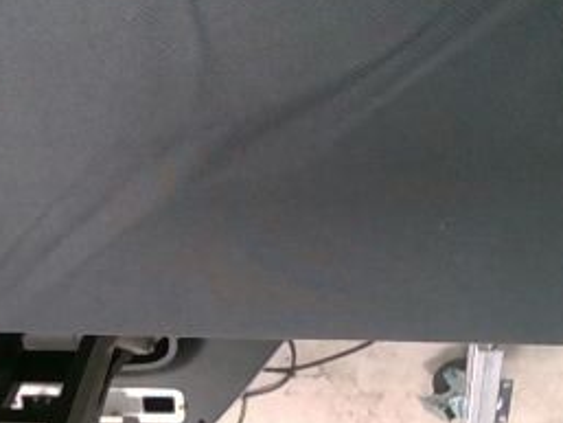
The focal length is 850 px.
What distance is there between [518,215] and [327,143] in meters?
0.052

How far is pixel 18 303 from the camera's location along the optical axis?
224 mm

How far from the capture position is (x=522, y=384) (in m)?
1.512

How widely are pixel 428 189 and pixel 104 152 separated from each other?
0.259ft

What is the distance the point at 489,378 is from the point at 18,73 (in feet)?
3.963

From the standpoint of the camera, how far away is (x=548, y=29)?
0.194m

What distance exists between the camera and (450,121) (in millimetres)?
205

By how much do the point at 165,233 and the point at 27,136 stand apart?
0.140 feet

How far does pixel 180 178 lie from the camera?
208mm

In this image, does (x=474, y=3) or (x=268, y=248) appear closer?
(x=474, y=3)

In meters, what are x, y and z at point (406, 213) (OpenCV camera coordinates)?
(0.030, 0.001, 0.217)

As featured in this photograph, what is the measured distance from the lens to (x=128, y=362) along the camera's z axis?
3.184ft

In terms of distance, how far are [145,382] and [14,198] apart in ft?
2.698

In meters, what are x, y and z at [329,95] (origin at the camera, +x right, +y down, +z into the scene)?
(0.010, -0.026, 0.199)

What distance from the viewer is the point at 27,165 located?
20.3 cm

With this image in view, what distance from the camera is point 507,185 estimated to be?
214 mm

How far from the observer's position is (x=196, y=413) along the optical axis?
3.424ft

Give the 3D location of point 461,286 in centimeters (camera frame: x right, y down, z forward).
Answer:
(4.6, 2.0, 22.9)

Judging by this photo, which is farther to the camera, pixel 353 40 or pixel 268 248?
pixel 268 248

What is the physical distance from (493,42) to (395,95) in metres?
0.023
